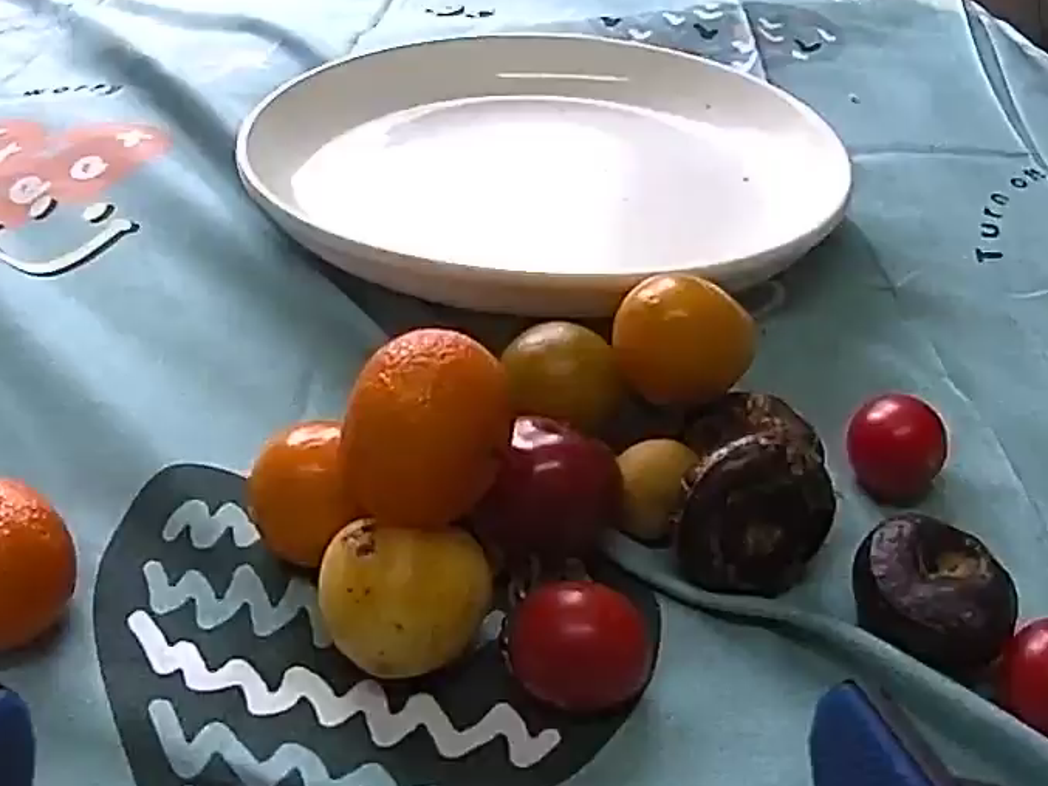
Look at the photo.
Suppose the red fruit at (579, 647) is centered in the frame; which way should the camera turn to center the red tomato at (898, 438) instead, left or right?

right

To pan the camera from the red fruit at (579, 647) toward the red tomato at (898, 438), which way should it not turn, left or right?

left

